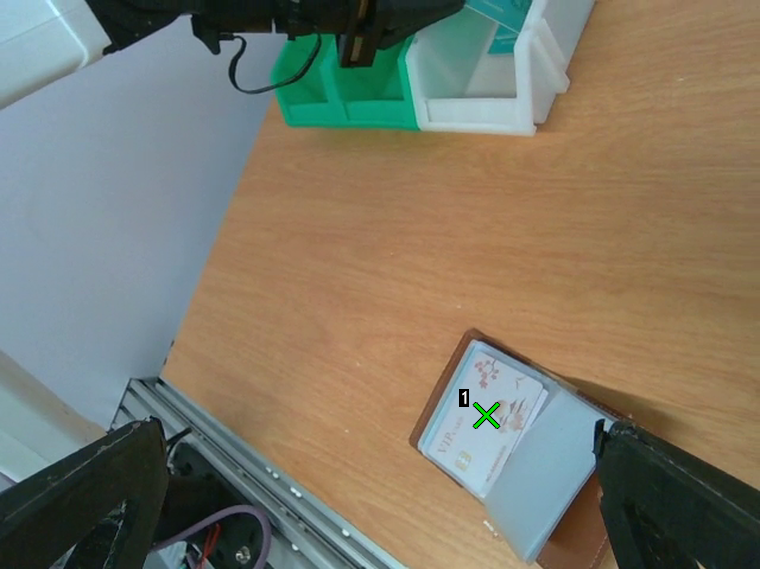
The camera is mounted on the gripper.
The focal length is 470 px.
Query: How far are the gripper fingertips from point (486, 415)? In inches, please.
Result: 9.9 in
